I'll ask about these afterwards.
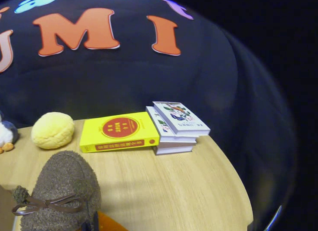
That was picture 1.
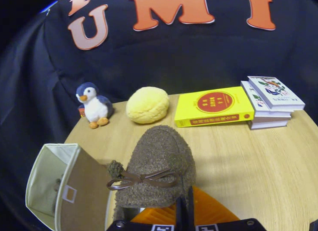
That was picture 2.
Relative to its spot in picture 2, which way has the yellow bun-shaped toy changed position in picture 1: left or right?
left
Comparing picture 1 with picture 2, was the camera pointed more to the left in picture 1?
no
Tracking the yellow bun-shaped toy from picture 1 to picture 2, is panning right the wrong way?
no
